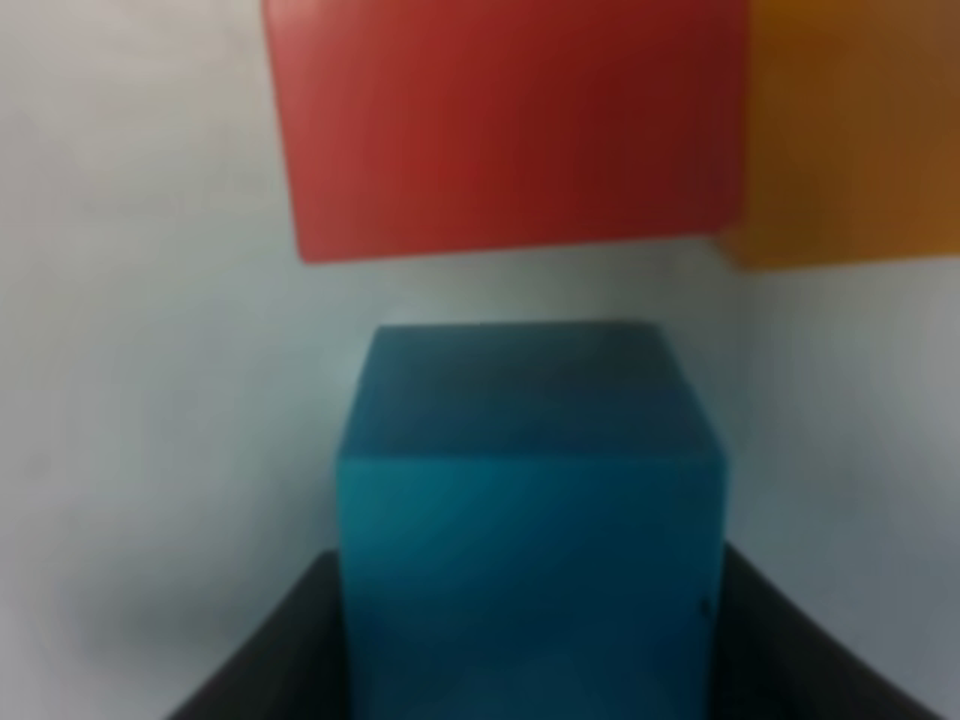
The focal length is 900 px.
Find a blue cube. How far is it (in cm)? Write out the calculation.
Pixel: (530, 512)
Endpoints: (338, 521), (723, 521)
Apparent span = 723 - 338 = 385 px
Physical span ≈ 4.0 cm
Distance = focal length · physical span / apparent span = 900 · 4.0 / 385 = 9.4 cm
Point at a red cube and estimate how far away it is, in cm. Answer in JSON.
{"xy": [501, 126], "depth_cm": 8.7}
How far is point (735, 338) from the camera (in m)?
0.128
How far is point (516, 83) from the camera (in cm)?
8.6
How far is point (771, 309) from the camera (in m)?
0.127
